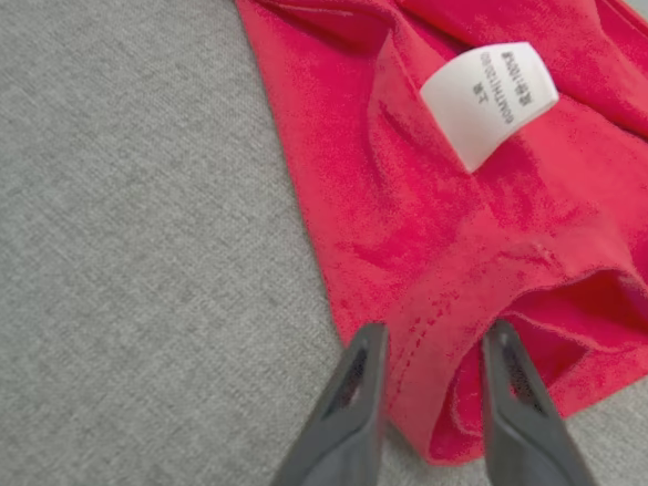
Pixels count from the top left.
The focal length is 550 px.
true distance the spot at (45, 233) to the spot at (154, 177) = 2.7 cm.
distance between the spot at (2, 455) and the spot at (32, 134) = 7.8 cm.
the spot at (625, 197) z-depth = 15.7 cm.
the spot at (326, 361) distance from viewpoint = 12.7 cm.
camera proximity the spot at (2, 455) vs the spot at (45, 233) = The spot at (2, 455).
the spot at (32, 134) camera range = 15.3 cm.
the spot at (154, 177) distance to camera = 14.9 cm.
